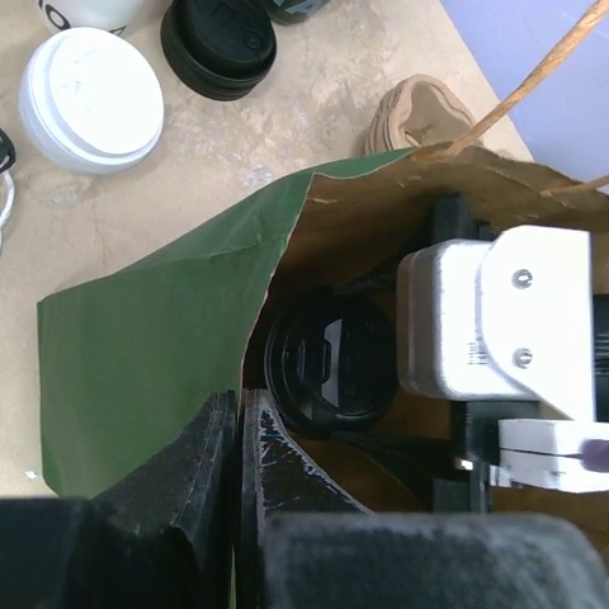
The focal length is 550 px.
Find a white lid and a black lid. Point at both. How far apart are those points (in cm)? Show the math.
White lid: at (102, 79), depth: about 34.8 cm
Black lid: at (218, 38), depth: about 40.7 cm
Gap across the image: about 8.9 cm
Depth gap = 40.7 - 34.8 = 5.9 cm
Straight-line distance = sqrt(gap across the image^2 + depth gap^2) = sqrt(8.9^2 + 5.9^2) = 10.7 cm
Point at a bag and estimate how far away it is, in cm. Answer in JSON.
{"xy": [173, 336], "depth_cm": 16.8}
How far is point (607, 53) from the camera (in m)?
0.58
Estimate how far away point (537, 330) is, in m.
0.14
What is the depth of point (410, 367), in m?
0.15
